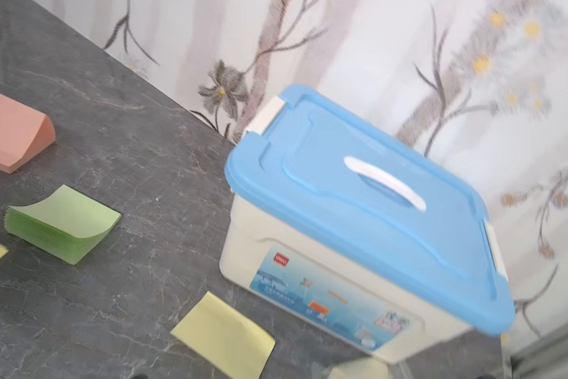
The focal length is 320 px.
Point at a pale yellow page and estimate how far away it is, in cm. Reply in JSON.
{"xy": [220, 334], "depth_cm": 38.0}
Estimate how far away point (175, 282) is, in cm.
39.9
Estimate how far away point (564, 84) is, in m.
0.421
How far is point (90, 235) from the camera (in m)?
0.382
